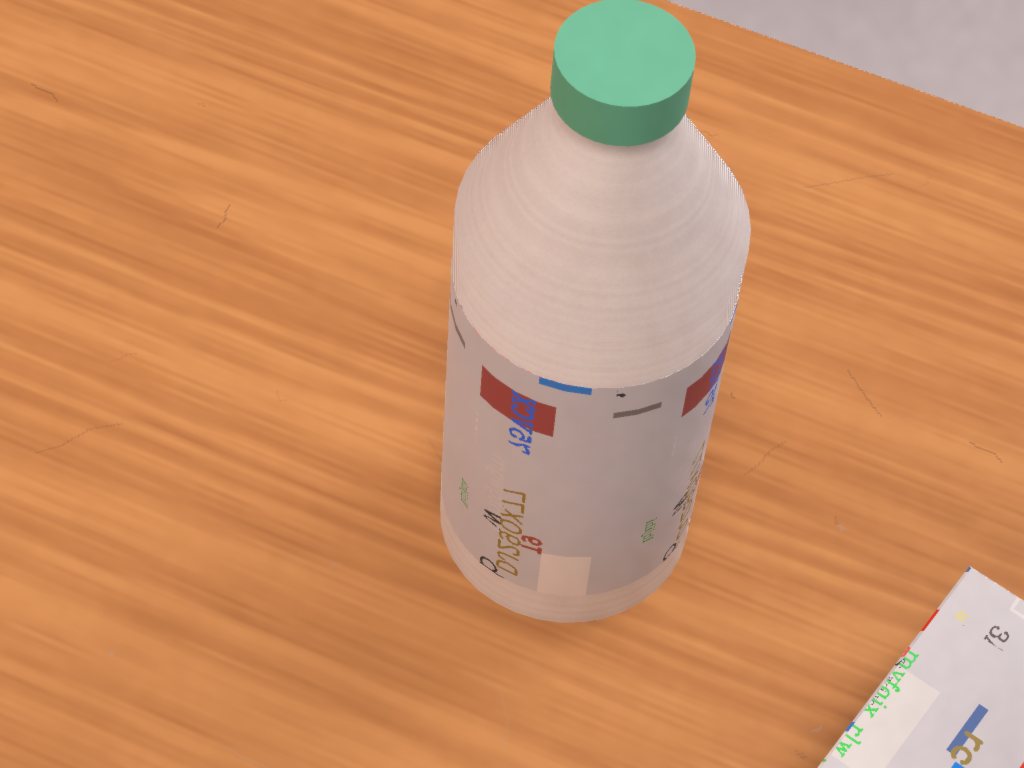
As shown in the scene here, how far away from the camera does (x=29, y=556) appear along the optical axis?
2.165ft

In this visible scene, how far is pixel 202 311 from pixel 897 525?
0.207m

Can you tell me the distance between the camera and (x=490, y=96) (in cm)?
75.7

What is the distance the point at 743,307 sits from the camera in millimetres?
717

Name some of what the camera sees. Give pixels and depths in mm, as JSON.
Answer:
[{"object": "bottle", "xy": [589, 325], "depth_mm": 545}]

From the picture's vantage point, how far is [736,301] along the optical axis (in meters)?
0.575

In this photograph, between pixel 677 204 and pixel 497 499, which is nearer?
pixel 677 204

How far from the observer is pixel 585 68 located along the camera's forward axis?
514mm

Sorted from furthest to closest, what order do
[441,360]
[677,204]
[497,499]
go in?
1. [441,360]
2. [497,499]
3. [677,204]

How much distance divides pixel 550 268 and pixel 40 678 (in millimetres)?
194

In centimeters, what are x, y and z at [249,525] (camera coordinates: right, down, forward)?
(-7.2, 3.9, 66.9)

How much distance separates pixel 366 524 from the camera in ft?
2.200

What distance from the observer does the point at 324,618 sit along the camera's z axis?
0.654 meters

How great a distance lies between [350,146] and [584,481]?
188mm

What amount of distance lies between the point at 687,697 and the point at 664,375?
0.118 meters

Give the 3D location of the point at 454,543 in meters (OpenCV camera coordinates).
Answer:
(-0.015, 0.043, 0.658)

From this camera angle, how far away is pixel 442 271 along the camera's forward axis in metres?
0.719

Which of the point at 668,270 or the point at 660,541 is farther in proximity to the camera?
the point at 660,541
